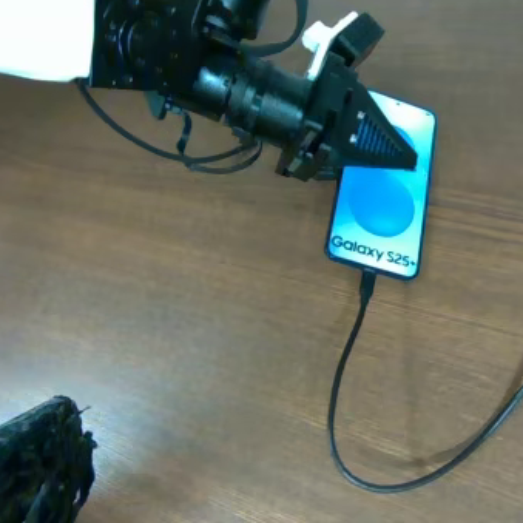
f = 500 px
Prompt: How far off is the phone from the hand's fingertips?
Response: around 331 mm

